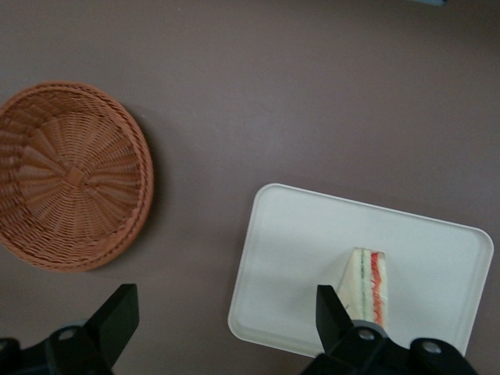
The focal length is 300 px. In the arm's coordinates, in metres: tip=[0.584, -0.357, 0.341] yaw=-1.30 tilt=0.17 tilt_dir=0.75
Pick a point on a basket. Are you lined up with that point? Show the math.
Basket: at (76, 166)
Going straight down, the gripper lands at: (259, 219)
Error right in the picture ≈ -0.300 m
Error up in the picture ≈ 0.092 m
Picture right, in the arm's axes = (cos(yaw), sin(yaw)) = (cos(-1.30), sin(-1.30)) = (0.267, -0.964)
Picture up, in the arm's axes = (-sin(yaw), cos(yaw)) = (0.964, 0.267)
Move = error right × picture right + error up × picture up = -0.300 × (0.267, -0.964) + 0.092 × (0.964, 0.267) = (0.009, 0.314) m
Goal = tip + move = (0.584, -0.357) + (0.009, 0.314) = (0.593, -0.043) m
Distance to move = √(0.009² + 0.314²) = 0.314 m
Lined up (within 0.02 m)? 0.314 ≥ 0.02, so no
